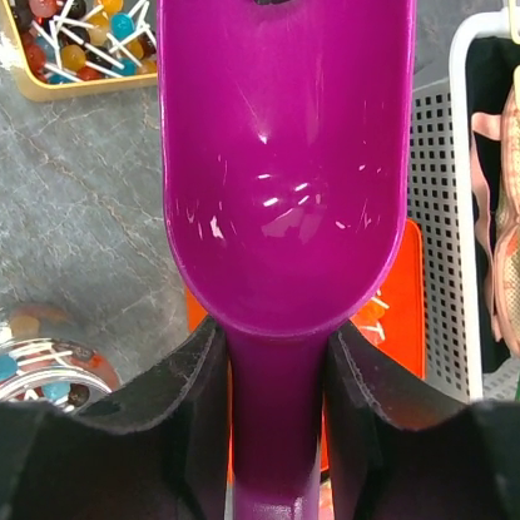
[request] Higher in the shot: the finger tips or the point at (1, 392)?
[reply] The finger tips
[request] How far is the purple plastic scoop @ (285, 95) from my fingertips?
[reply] Around 2.5 in
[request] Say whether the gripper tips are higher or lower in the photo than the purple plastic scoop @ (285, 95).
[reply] Lower
